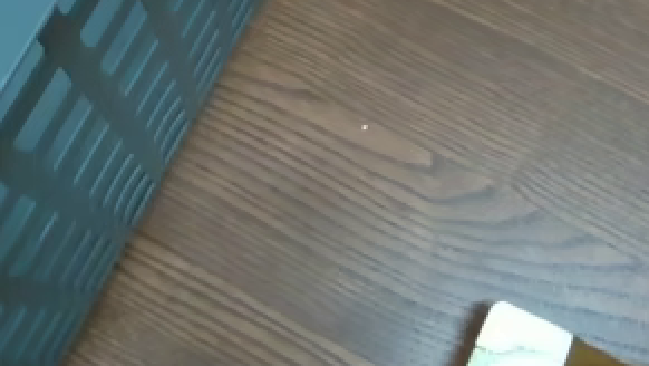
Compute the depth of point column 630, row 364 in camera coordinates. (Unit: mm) It's roughly 369 mm from the lens.
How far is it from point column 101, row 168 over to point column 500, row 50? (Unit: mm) Just about 260 mm.
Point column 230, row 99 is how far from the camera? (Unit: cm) I'd estimate 43.2 cm.
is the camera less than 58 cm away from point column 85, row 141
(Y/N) Y
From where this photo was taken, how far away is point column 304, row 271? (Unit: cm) Roughly 40.8 cm from the viewpoint.
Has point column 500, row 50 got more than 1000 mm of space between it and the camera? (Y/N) N
